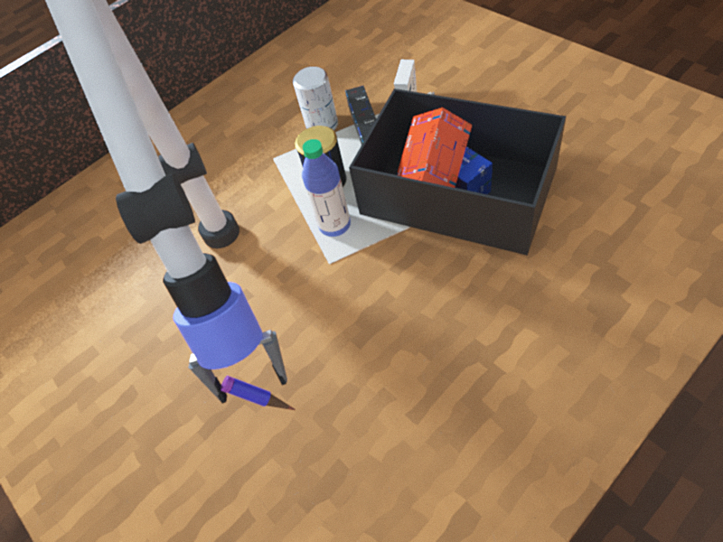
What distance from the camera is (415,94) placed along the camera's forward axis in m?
1.017

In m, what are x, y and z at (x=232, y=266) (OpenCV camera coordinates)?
(-0.226, -0.007, 1.014)

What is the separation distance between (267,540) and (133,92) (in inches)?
23.82

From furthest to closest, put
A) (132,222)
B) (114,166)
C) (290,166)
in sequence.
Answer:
(114,166) → (290,166) → (132,222)

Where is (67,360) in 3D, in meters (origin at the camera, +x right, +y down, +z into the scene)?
(-0.485, 0.148, 0.953)

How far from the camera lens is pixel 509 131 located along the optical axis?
999 millimetres

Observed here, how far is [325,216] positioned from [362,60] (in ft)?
1.644

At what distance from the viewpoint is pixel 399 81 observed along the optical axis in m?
1.097

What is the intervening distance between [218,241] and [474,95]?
591mm

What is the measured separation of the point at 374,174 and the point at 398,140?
0.695ft

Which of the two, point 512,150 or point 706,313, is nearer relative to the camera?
point 706,313

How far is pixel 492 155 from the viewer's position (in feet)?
3.483

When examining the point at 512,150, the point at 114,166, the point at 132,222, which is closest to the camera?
the point at 132,222

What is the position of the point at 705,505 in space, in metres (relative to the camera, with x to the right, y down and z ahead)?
(0.759, 0.518, 1.277)

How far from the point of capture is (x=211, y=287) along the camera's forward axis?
1.943 feet

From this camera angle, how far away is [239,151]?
118.0cm

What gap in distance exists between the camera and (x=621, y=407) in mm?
781

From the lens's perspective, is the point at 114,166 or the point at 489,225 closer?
the point at 489,225

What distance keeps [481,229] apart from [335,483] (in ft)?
1.463

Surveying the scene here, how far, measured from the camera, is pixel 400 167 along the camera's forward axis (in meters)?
0.962

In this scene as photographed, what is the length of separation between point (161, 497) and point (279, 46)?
1.019 m

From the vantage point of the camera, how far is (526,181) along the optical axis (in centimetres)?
101.9

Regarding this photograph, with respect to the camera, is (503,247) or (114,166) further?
(114,166)
